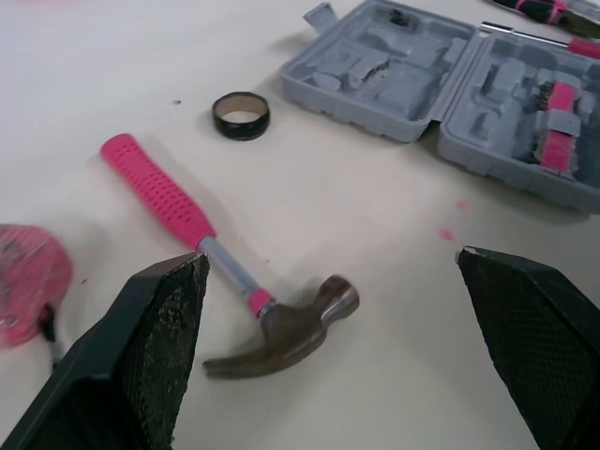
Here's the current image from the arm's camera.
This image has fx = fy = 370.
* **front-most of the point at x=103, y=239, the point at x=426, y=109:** the point at x=103, y=239
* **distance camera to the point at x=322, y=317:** 15.6 cm
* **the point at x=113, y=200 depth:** 20.1 cm
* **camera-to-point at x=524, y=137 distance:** 25.6 cm
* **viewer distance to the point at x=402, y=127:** 24.8 cm
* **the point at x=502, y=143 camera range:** 24.7 cm
